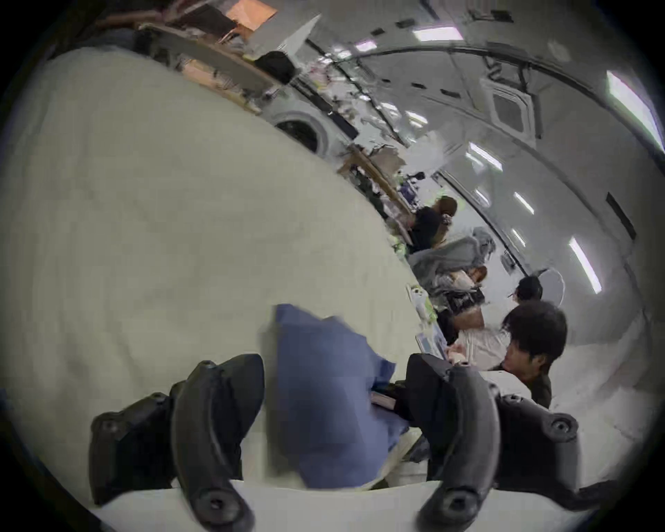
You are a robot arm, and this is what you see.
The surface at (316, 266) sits 32 cm from the camera.
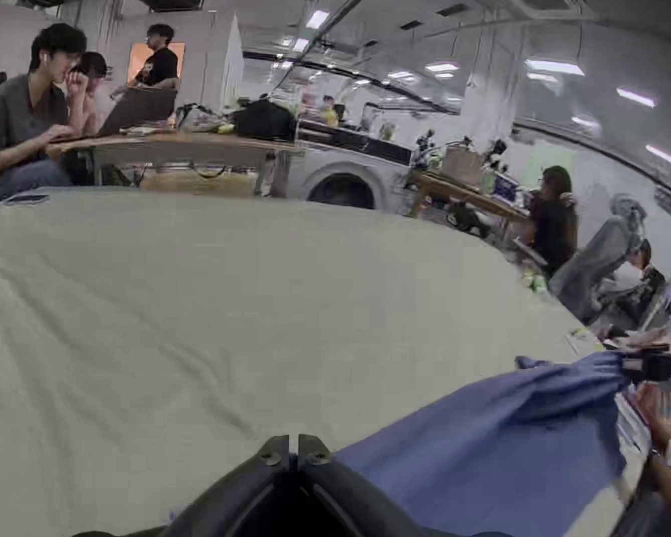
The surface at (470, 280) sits 74 cm from the camera.
